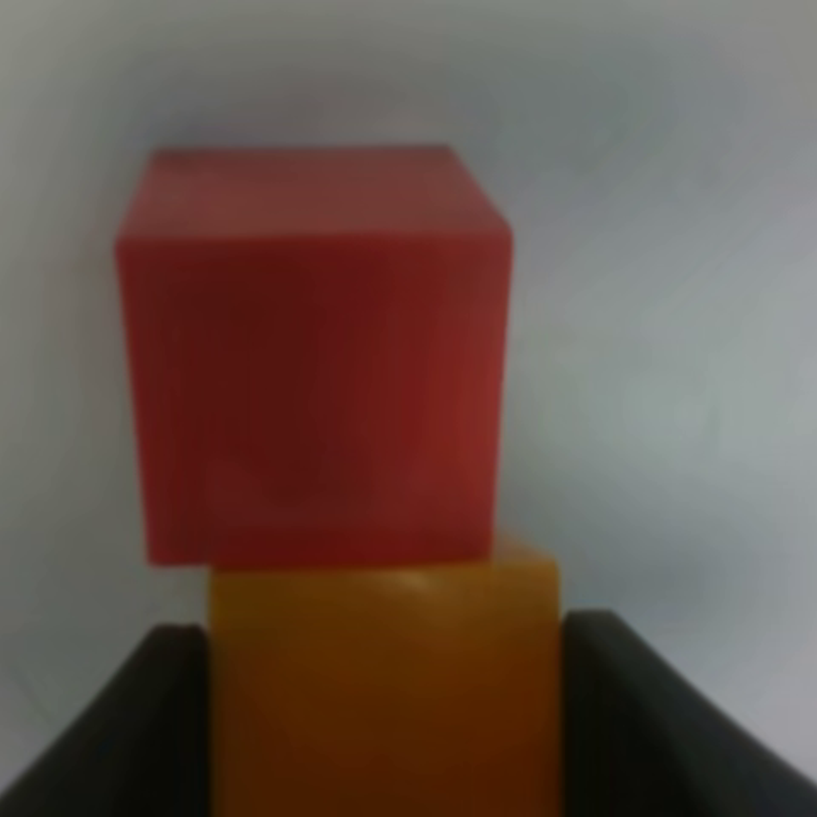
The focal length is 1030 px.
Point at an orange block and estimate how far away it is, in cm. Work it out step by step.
Location: (385, 683)
Edges: (211, 684), (558, 679)
Span in the image = √((558 − 211)² + (684 − 679)²) = 347 px
Actual span ≈ 3.9 cm
Depth = focal length × actual span / span in the image = 1030 × 3.9 / 347 = 11.6 cm
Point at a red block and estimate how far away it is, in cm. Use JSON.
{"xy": [314, 351], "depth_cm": 10.6}
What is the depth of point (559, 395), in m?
0.160
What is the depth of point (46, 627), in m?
0.172
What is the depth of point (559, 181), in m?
0.144
